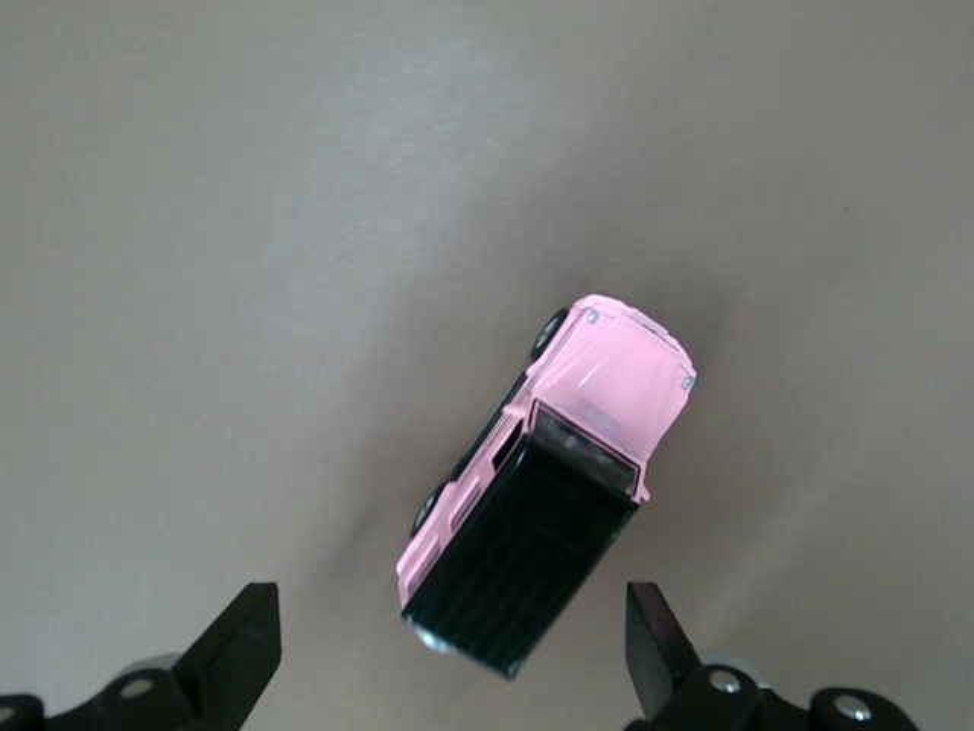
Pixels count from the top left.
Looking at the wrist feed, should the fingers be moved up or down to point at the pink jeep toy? up
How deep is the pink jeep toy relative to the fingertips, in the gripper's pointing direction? roughly 0.7 centimetres
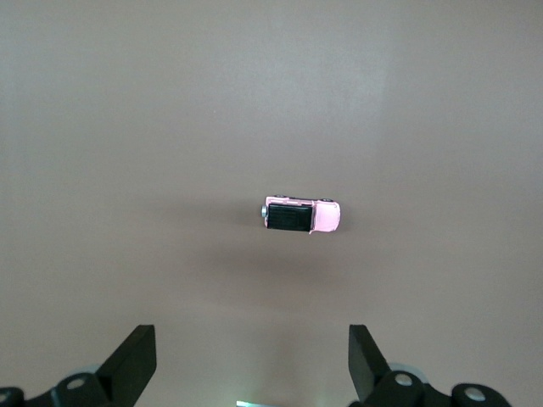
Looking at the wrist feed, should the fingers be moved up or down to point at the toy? up
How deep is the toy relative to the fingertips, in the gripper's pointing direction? roughly 37.8 centimetres
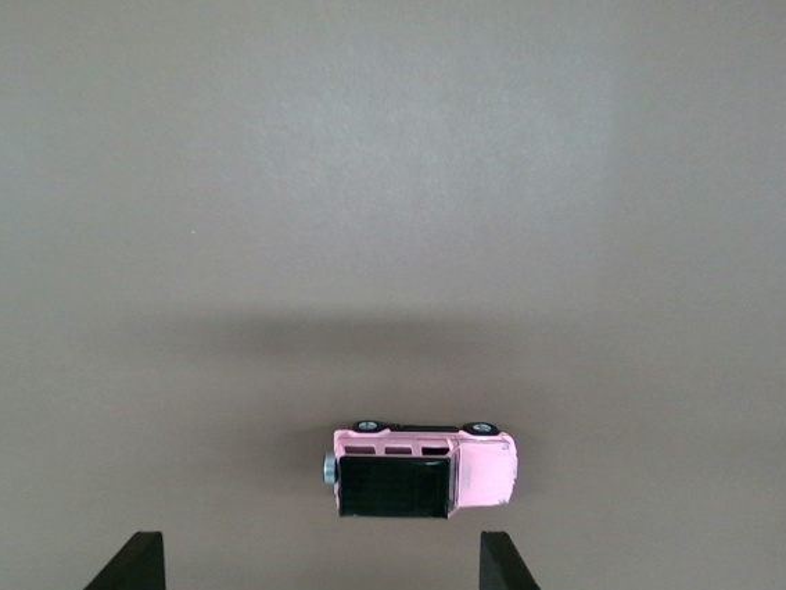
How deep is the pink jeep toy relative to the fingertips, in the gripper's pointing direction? roughly 17.0 centimetres
